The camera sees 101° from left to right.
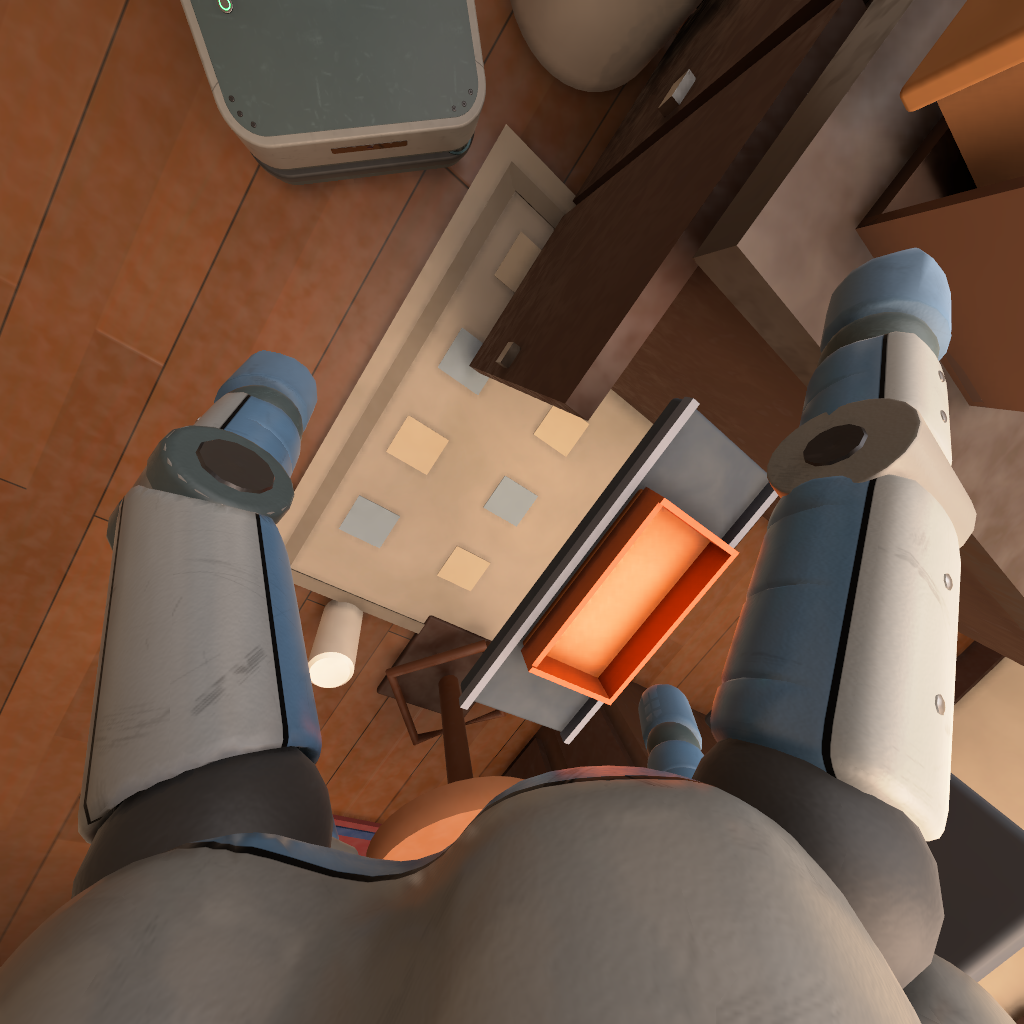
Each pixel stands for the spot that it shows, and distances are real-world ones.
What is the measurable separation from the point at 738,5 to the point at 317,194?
0.846 meters

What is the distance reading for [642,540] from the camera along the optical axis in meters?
0.333

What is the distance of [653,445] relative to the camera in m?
0.304

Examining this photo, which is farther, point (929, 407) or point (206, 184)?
point (206, 184)

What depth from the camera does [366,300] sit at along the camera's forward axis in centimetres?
104.8

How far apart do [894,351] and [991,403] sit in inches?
18.53

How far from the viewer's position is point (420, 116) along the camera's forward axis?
0.748m

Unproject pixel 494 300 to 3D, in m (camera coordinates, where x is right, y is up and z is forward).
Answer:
(-0.046, 0.552, 1.094)

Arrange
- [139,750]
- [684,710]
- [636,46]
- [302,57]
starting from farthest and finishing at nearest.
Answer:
[636,46]
[302,57]
[684,710]
[139,750]

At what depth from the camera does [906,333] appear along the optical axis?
75 millimetres

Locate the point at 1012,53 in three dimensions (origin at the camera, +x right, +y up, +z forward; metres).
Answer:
(0.238, 0.218, 0.200)

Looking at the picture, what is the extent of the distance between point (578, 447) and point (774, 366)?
79.4 cm

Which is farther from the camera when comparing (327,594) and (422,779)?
(422,779)

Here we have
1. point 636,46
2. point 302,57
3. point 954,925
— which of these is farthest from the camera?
point 636,46

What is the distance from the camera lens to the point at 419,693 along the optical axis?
1503mm

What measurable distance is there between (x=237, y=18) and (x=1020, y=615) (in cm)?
147.9

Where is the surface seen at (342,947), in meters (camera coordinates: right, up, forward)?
(-0.013, -0.033, 0.032)

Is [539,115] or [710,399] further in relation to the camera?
[539,115]

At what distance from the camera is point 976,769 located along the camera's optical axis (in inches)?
81.70

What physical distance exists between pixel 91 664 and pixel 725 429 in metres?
1.824

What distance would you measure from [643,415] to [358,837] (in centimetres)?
196.8

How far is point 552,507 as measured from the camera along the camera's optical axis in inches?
53.45

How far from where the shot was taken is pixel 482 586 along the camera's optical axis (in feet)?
4.618
